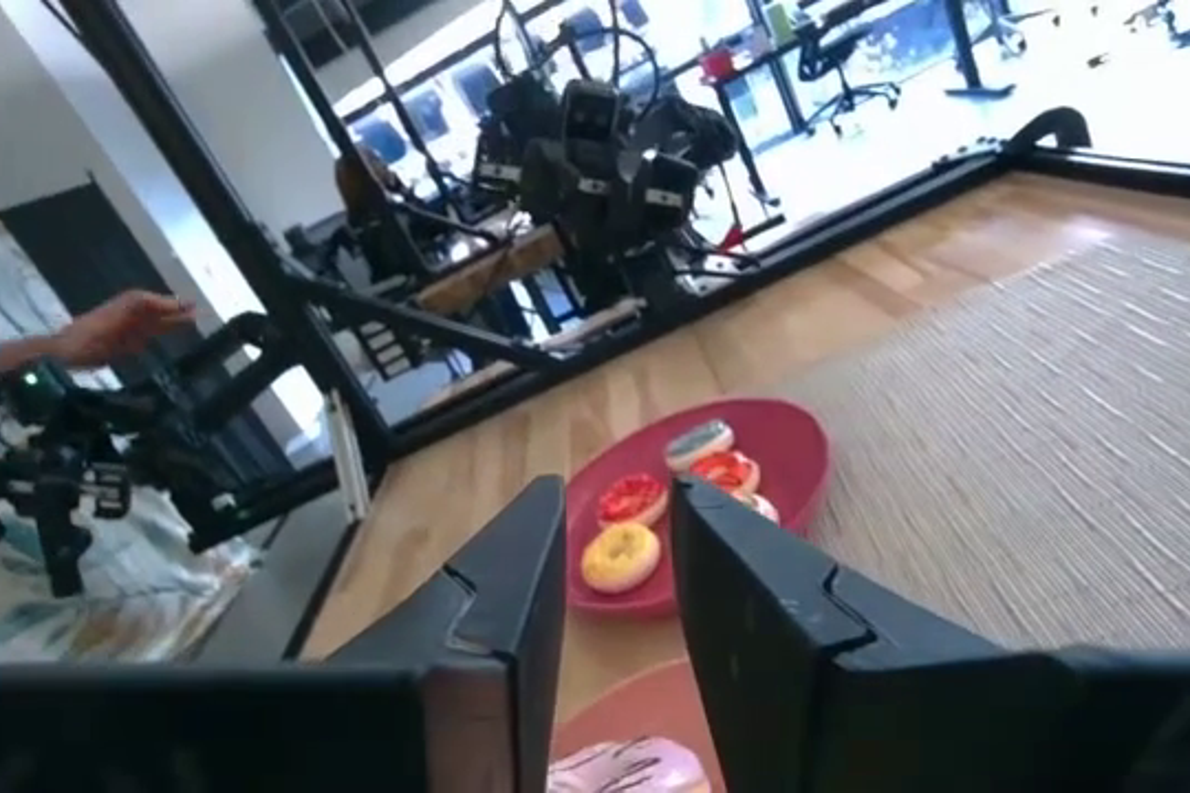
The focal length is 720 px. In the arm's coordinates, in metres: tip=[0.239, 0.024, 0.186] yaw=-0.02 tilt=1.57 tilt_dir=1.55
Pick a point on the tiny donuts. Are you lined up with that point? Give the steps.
Tiny donuts: at (624, 553)
Spot straight below the gripper: below the picture
Gap right in the picture ≈ -0.067 m
Gap up in the picture ≈ 0.269 m
Picture right, in the arm's axes = (cos(yaw), sin(yaw)) = (cos(-0.02), sin(-0.02)) = (1.000, -0.020)
Picture up, in the arm's axes = (-sin(yaw), cos(yaw)) = (0.020, 1.000)
Move = gap right * picture right + gap up * picture up = -0.067 * (1.000, -0.020) + 0.269 * (0.020, 1.000) = (-0.062, 0.270) m
Target = tip + move = (0.239, 0.024) + (-0.062, 0.270) = (0.177, 0.294) m
Length of the move = sqrt((-0.062)^2 + 0.270^2) = 0.277 m
Lined up (within 0.02 m)? 0.277 >= 0.02, so no
